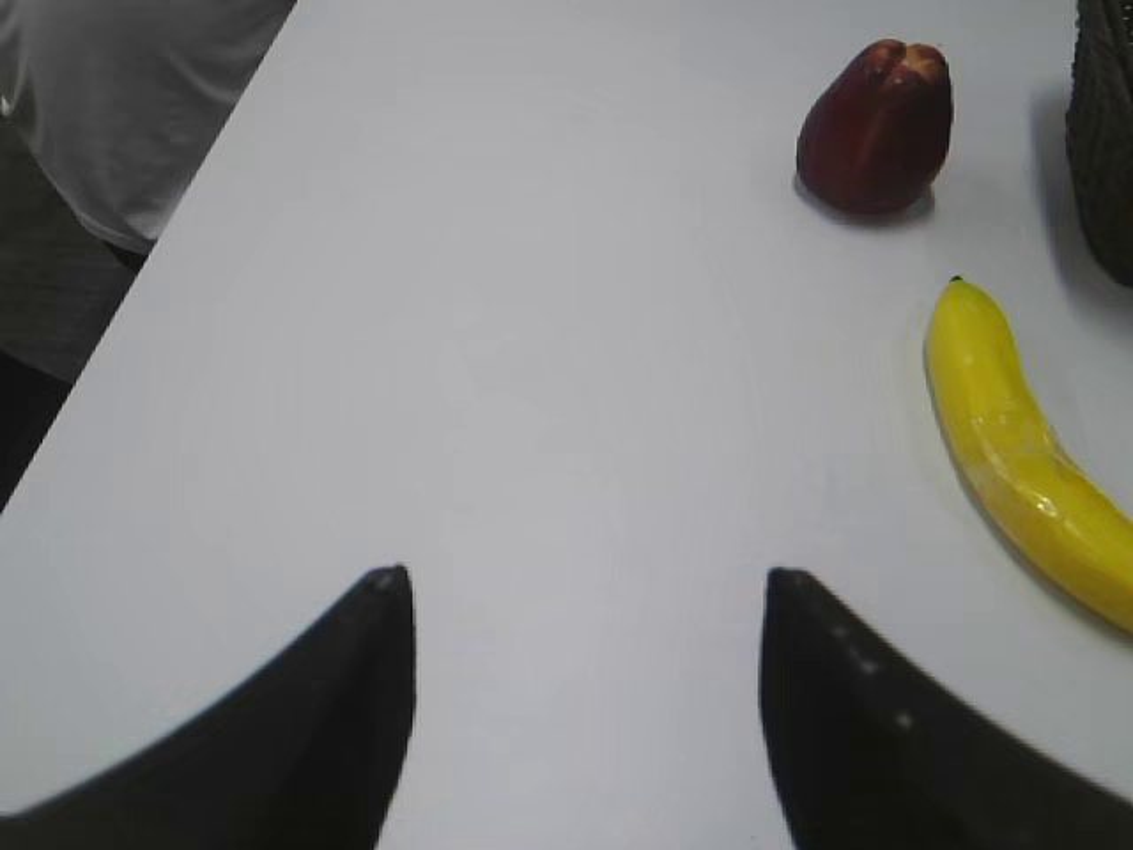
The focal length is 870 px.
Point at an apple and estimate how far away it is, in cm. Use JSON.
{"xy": [877, 126], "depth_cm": 38.7}
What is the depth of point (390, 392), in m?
0.35
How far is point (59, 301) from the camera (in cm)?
147.2
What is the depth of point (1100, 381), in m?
0.36
